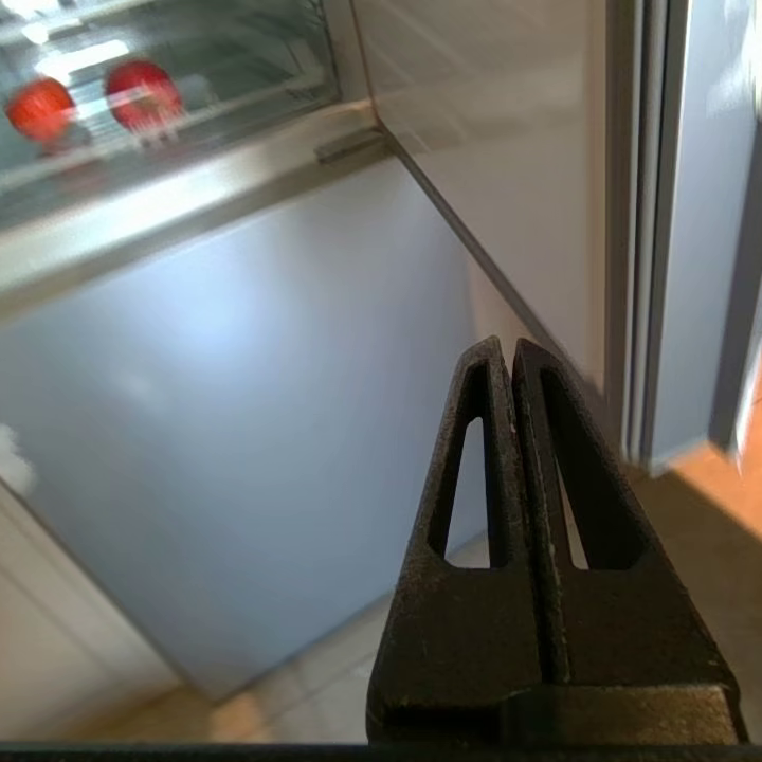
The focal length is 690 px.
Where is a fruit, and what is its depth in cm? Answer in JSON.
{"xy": [41, 109], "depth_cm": 71.2}
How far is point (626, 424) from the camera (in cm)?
38.8
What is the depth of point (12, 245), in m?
0.706
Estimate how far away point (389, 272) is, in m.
0.889
